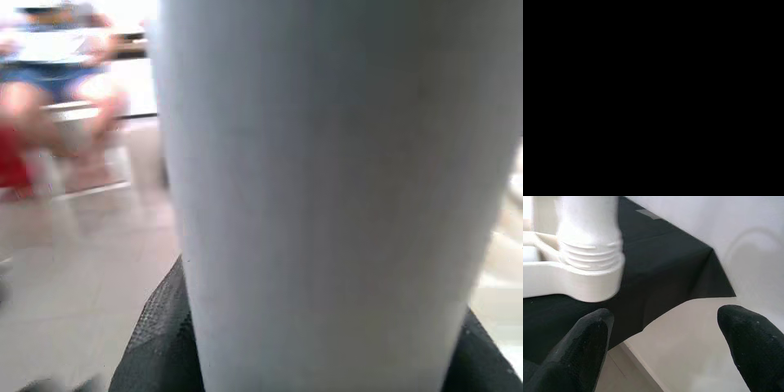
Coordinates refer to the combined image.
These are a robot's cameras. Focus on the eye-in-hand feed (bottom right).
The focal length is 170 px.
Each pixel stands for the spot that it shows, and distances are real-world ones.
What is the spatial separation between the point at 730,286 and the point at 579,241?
29.2cm

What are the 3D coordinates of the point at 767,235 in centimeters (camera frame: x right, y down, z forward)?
(18.2, -9.7, 27.1)

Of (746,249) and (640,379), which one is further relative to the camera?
(640,379)

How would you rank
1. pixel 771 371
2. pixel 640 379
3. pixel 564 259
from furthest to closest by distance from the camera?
pixel 640 379, pixel 564 259, pixel 771 371

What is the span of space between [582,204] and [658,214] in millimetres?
304

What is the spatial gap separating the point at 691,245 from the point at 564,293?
25.2 cm

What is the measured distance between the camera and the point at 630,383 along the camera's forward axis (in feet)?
2.757

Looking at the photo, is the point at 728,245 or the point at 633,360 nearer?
the point at 728,245

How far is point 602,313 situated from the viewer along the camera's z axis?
9.0 cm

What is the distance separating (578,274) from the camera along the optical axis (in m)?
0.175

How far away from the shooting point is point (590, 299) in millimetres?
195

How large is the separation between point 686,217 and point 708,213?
0.054 metres

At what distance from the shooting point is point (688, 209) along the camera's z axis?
0.355m

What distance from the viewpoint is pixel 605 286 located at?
0.633ft

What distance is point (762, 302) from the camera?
0.309 metres

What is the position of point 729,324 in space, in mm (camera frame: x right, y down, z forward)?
(38, 15, 86)

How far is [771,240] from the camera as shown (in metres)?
0.270

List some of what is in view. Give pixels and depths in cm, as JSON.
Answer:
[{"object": "leg", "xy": [591, 257], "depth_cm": 16.4}]
